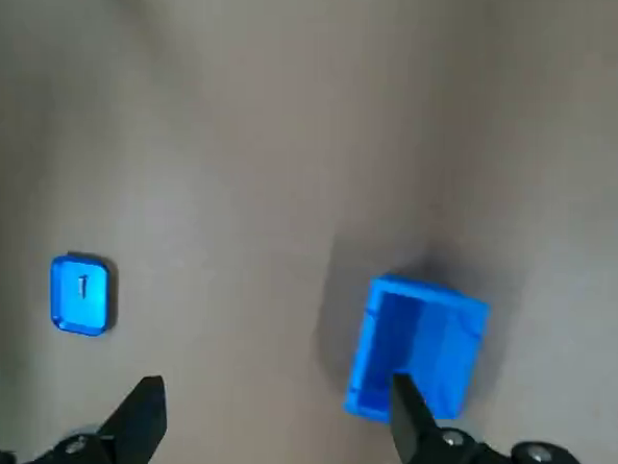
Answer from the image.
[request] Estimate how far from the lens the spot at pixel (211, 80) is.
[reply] Roughly 484 millimetres from the viewpoint.
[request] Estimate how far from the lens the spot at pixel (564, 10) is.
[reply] Roughly 408 millimetres from the viewpoint.
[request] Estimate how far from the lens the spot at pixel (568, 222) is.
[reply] Roughly 435 millimetres from the viewpoint.
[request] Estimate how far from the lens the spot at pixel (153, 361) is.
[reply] Roughly 553 millimetres from the viewpoint.
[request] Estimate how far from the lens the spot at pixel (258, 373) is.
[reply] Roughly 526 millimetres from the viewpoint.
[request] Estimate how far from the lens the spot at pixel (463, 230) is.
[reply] Roughly 456 millimetres from the viewpoint.
